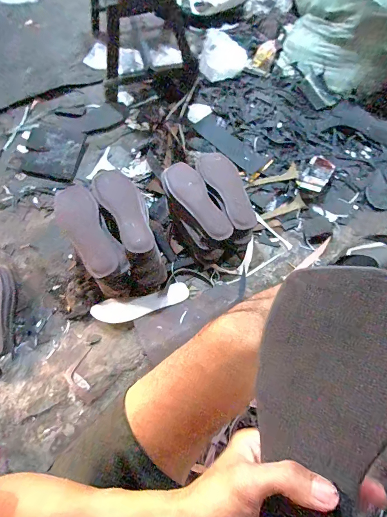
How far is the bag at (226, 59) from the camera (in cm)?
99.8
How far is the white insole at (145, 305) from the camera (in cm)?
69.6
